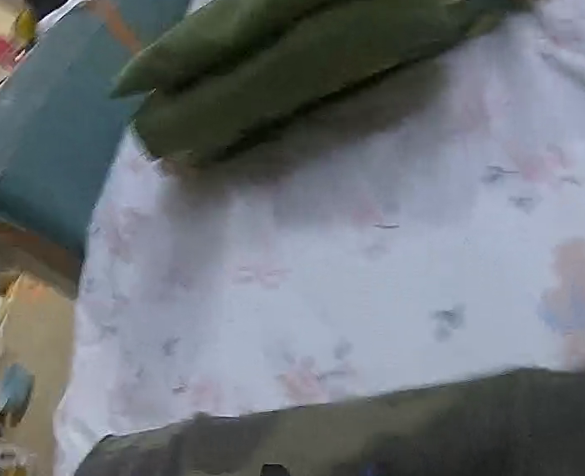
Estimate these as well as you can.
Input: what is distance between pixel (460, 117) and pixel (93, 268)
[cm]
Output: 39.6 cm
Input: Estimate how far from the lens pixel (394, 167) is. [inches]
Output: 12.8 in
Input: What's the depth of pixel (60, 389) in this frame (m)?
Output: 1.647 m
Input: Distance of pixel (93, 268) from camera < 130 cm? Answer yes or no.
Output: Yes
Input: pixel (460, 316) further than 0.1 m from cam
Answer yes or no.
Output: Yes
